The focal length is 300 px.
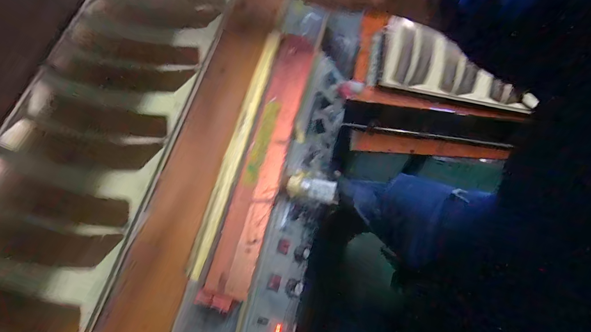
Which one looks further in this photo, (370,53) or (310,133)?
(370,53)

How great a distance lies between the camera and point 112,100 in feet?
1.417

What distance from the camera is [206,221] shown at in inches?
14.14

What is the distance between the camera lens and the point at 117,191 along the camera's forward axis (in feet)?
1.245

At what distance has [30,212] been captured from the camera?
0.375m

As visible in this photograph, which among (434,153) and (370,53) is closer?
(370,53)

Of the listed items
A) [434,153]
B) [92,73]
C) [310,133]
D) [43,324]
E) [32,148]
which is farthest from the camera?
[434,153]

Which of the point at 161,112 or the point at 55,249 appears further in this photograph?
the point at 161,112

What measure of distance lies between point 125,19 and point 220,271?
43.7 centimetres

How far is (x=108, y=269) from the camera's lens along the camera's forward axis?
343mm

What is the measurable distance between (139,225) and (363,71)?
775 millimetres

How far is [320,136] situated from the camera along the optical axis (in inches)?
24.01

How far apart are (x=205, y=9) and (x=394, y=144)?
0.763 meters

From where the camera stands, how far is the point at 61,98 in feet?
1.438

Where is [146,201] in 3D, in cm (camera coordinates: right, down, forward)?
(-18.6, 4.4, 37.8)

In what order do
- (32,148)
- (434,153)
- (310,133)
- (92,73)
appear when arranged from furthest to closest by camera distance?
(434,153)
(310,133)
(92,73)
(32,148)

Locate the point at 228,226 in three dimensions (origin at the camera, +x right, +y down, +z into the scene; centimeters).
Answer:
(-8.0, 7.3, 36.6)

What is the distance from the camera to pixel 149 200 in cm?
37.9

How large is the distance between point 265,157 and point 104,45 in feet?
1.050

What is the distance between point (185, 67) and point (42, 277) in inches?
12.56

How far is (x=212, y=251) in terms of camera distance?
0.352m

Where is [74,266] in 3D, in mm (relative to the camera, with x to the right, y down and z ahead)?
(-251, 114, 345)

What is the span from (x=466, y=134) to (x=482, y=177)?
163mm
